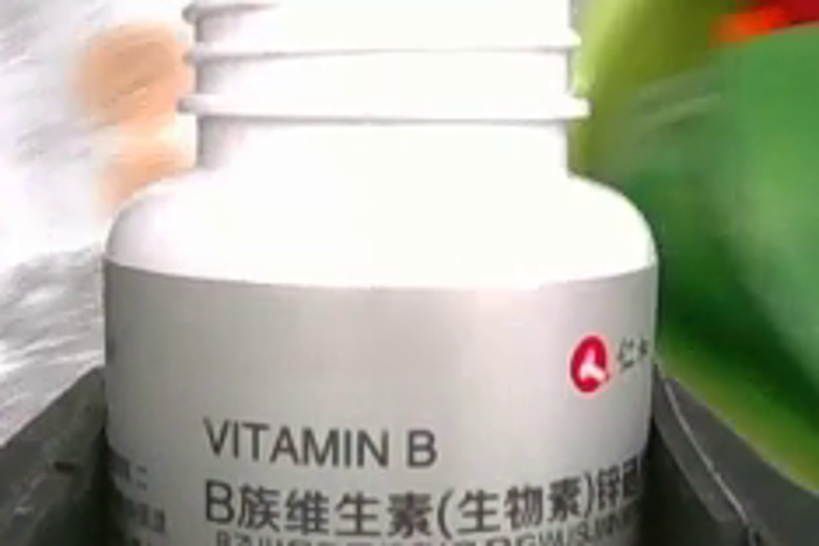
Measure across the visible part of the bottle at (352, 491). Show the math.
Physical size ≈ 4.5 cm
Edge pixels: (113, 491), (642, 491)
Size in the image = 642 − 113 = 529 px
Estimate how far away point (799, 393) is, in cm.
29.6
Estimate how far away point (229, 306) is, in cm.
10.7
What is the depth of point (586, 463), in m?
0.11
